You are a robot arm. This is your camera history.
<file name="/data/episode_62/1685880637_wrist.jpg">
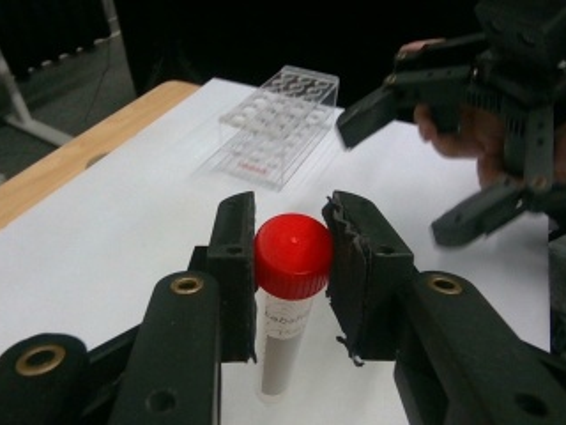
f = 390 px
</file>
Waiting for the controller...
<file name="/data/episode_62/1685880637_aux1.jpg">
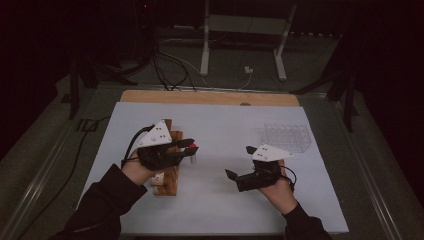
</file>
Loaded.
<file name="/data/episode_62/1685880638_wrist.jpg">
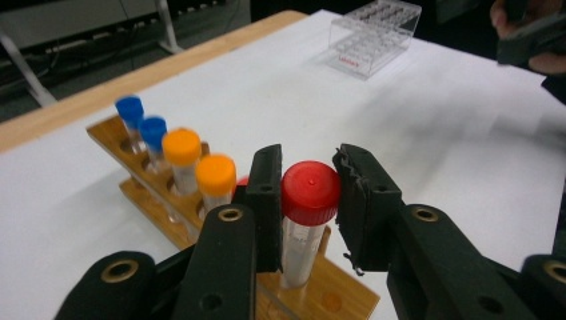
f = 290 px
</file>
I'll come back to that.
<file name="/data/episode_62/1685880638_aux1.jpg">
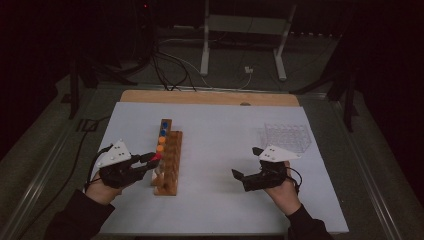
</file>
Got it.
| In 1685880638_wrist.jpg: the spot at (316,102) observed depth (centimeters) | 41.3 |
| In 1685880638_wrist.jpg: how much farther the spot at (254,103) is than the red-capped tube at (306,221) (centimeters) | 31.8 |
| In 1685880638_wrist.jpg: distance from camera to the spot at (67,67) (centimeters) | 164.5 |
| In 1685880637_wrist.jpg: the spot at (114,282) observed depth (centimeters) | 33.9 |
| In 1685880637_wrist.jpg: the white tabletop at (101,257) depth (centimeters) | 36.0 |
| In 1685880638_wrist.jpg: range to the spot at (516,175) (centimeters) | 32.3 |
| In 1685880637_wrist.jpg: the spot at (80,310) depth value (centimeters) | 31.6 |
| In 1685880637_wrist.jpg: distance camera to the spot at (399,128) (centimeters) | 54.7 |
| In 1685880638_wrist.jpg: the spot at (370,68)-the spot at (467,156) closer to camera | spot at (467,156) |
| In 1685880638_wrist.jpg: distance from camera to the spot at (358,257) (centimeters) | 7.9 |
